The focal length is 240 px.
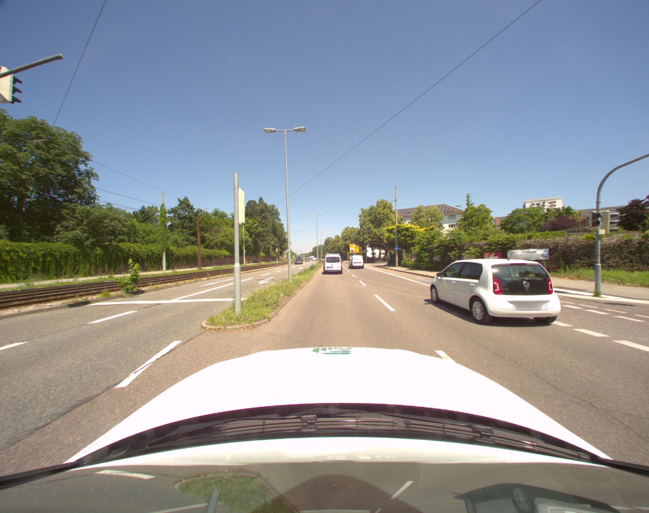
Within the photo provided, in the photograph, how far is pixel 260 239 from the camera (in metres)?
73.3

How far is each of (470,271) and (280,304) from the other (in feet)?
17.6

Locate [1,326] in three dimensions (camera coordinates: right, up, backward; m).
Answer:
(-8.44, -1.82, -6.25)

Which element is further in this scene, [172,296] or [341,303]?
[172,296]

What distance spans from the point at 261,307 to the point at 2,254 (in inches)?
886

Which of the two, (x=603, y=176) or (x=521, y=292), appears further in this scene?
(x=603, y=176)

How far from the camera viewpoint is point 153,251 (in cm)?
3079

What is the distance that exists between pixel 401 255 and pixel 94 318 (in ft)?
102

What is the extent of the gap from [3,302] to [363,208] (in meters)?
60.0

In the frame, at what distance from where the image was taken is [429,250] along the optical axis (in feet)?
80.1

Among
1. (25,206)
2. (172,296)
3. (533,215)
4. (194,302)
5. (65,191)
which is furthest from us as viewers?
(533,215)

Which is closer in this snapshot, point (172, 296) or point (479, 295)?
point (479, 295)

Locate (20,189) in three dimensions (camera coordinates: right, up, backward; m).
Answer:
(-24.68, 5.14, -19.39)

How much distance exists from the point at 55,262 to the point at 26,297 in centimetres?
1120

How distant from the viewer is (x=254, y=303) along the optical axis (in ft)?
24.0

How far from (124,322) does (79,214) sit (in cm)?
2369

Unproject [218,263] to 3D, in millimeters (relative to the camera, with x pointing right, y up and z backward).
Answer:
(-22911, -1661, -50137)

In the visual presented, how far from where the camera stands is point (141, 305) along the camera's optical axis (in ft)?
28.2

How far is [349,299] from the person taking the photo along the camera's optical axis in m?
8.81

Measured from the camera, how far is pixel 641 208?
161 ft

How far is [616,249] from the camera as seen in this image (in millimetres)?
13195

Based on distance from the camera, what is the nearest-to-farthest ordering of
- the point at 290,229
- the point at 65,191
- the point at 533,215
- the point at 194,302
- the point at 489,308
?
the point at 489,308 < the point at 194,302 < the point at 290,229 < the point at 65,191 < the point at 533,215

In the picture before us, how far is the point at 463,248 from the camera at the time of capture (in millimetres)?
20300
